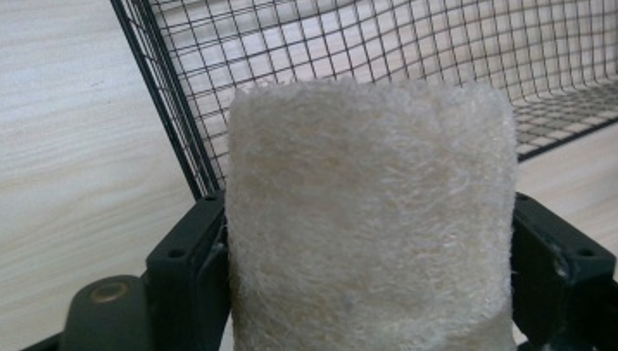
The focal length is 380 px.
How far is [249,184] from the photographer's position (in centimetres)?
6.9

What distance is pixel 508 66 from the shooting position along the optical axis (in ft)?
0.919

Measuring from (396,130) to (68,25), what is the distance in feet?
0.708

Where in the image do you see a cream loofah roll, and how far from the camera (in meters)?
[372, 241], 0.063 meters

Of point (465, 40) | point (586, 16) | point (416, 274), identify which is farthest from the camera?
point (586, 16)

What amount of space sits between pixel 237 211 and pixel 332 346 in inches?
1.18

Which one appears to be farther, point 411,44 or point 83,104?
point 411,44

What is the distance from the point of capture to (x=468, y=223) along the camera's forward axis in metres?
0.064

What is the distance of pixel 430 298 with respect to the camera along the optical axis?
6.3 centimetres

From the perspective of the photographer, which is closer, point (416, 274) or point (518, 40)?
point (416, 274)

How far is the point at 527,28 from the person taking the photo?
0.915ft

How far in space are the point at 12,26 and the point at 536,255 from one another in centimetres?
25.2

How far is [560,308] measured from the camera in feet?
0.218

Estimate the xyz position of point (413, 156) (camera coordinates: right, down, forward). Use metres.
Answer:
(0.017, -0.003, 0.061)

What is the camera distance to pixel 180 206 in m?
0.238

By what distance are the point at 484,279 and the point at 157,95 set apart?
13.1cm

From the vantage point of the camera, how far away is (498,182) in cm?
6.5

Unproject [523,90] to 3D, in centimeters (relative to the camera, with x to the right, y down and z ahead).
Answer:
(16.9, -6.6, 28.7)
